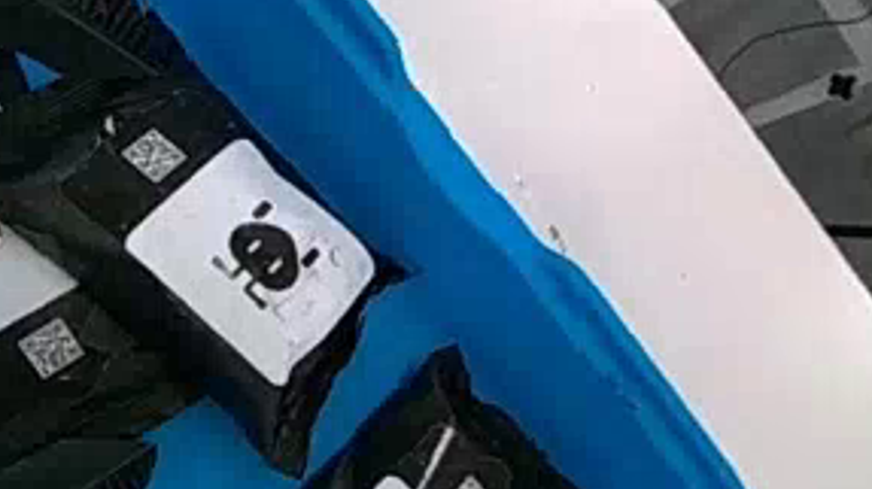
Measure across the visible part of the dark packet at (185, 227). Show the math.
True size ≈ 12.7 cm
Opposite edges: (31, 97), (344, 362)
Apparent size = √((344 - 31)² + (362 - 97)²) = 410 px
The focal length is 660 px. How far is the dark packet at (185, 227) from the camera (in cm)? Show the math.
Distance = focal length · true size / apparent size = 660 · 12.7 / 410 = 20.4 cm
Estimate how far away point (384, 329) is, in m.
0.26
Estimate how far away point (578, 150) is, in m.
0.31
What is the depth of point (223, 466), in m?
0.23
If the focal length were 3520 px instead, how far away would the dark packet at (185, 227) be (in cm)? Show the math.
Distance = focal length · true size / apparent size = 3520 · 12.7 / 410 = 109.0 cm
